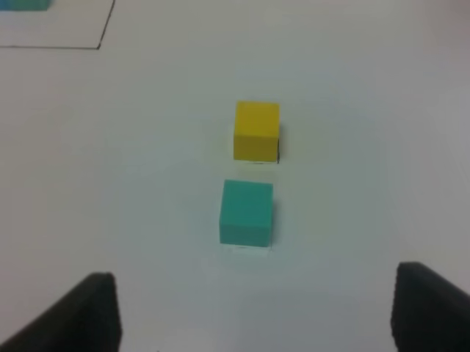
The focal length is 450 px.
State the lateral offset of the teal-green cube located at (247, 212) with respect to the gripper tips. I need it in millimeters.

12 mm to the right, more or less.

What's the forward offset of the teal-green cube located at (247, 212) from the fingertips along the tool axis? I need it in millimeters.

215 mm more.

